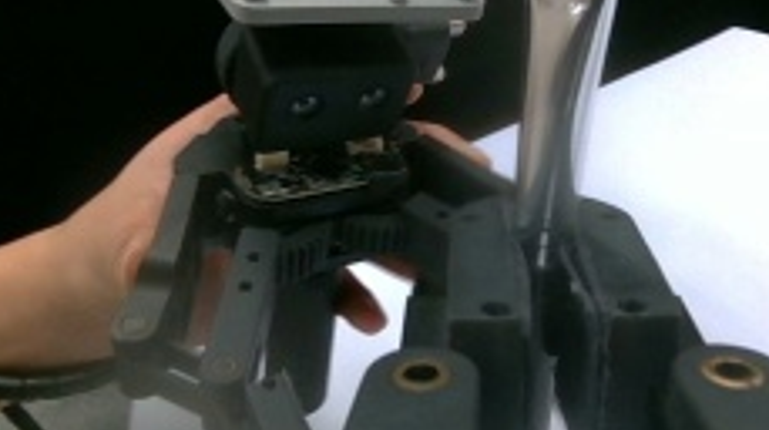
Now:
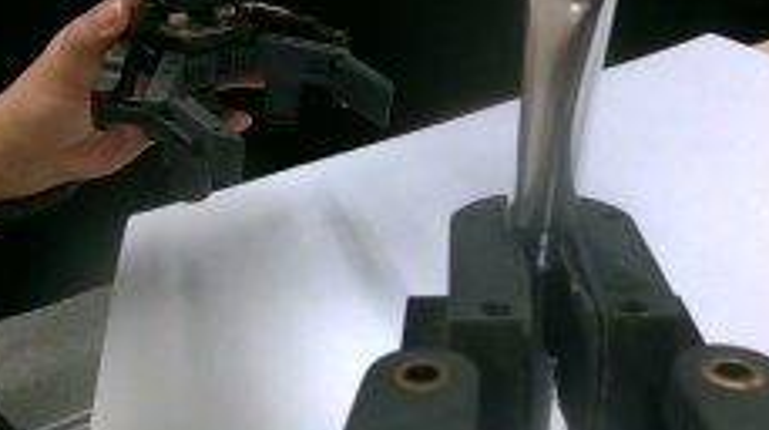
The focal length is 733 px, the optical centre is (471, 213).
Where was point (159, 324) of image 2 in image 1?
hidden
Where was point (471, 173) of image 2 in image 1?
hidden
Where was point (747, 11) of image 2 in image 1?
out of view
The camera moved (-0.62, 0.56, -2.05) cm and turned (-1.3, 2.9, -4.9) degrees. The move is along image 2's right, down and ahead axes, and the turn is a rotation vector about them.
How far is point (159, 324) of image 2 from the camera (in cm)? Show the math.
In image 1: hidden, so can't triangulate
Depth by eye ≈ 42.1 cm
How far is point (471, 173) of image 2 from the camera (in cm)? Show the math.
In image 1: hidden, so can't triangulate
Depth by eye ≈ 49.9 cm
